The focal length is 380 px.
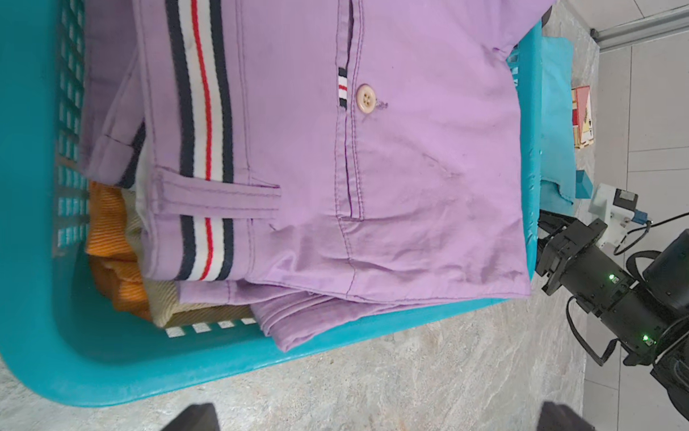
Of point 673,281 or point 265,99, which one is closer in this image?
point 265,99

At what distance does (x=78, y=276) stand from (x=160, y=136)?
7.2cm

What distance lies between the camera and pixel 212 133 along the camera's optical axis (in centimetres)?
14.4

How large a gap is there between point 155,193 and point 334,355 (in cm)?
23.5

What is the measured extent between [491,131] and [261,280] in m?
0.210

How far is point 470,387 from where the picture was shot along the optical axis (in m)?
0.450

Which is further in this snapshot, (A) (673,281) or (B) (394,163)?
(A) (673,281)

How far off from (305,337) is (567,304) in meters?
0.558

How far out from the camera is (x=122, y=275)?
167 mm

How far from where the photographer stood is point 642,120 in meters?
0.663

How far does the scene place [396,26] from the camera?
0.220 meters

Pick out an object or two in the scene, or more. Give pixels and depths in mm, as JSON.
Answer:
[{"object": "turquoise basket", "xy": [22, 80], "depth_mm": 126}]

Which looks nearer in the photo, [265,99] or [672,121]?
[265,99]

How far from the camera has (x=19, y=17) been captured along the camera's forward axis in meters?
0.124

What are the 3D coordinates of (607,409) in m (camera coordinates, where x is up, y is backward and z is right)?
(-0.346, -0.695, 0.504)

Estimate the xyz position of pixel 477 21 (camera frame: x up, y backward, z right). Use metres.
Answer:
(0.135, -0.265, 0.099)

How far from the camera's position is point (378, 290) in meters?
0.195

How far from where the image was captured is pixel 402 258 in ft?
0.684
